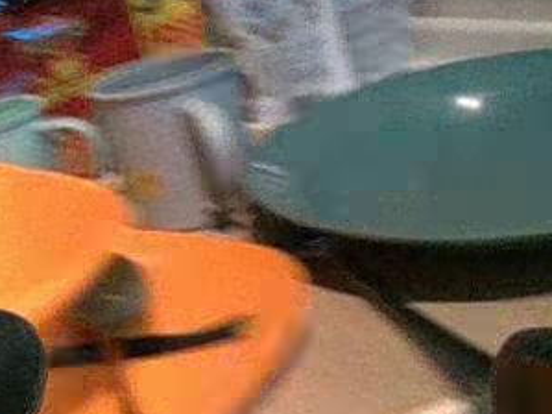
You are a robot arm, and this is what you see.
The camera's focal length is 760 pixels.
Guess how far the spot at <154, 230> is from the lens. Tell me briefly.
Answer:
Close to 36.8 cm.
Is the spot at <231, 150> out past 47 cm from the camera? Answer yes or no.
Answer:
no
camera to the spot at <543, 372> distance pls
Tell me briefly.
Answer:
It's 9.1 cm away.
How far does the spot at <43, 21> lie from the point of view of this shot? Tell me briefly.
Answer:
Maybe 49.7 cm.
For this image, determine the depth of the spot at <96, 170>. Tell me briefly.
Answer:
Close to 41.8 cm.
What distance is the spot at <408, 24> from the camera at? Tell me briefly.
Answer:
Around 59.1 cm.
i need the depth for the spot at <272, 252>
Tell me briefly.
Answer:
About 30.6 cm from the camera.
